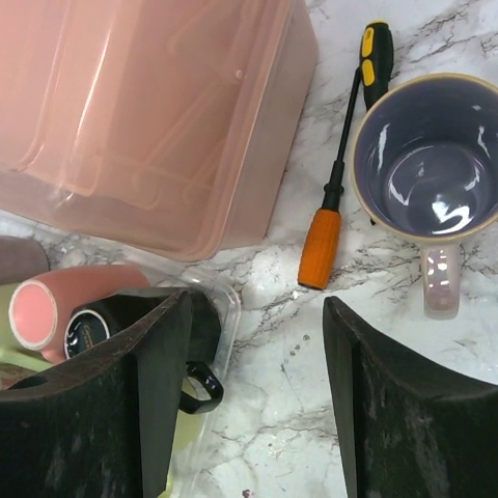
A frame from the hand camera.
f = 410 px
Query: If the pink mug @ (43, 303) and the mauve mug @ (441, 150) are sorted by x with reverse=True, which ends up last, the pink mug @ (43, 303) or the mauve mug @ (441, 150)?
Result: the pink mug
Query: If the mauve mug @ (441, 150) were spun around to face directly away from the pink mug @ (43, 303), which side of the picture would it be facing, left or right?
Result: right
